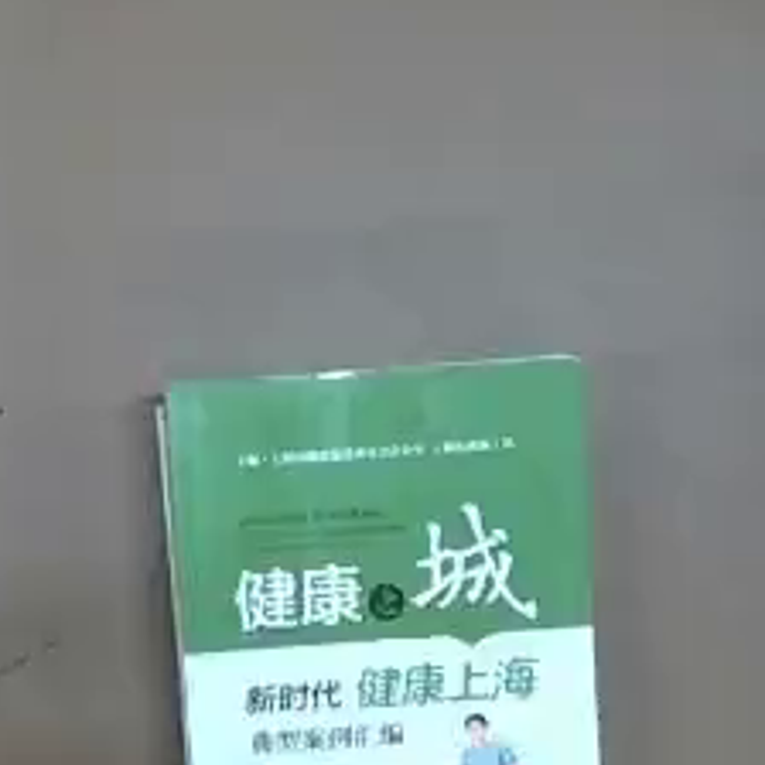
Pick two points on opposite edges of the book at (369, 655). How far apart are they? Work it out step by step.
Actual size ≈ 17.2 cm
Opposite edges: (183, 667), (592, 641)
Size in the image = √((592 − 183)² + (667 − 641)²) = 410 px
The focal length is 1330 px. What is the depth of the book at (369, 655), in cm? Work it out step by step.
Depth = focal length × actual size ÷ size in the image = 1330 × 17.2 ÷ 410 = 55.8 cm
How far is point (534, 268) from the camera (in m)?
0.590
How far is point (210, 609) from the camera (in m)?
0.551
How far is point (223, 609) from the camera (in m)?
0.551
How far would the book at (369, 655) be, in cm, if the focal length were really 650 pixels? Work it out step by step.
Depth = focal length × actual size ÷ size in the image = 650 × 17.2 ÷ 410 = 27.3 cm
